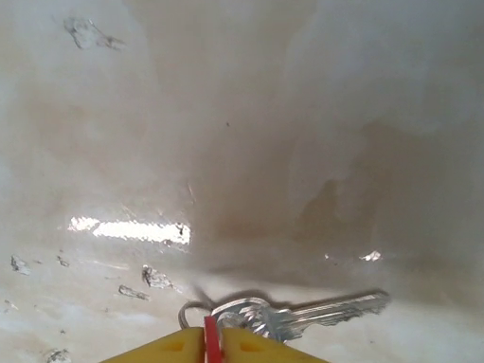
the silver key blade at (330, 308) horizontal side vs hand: right
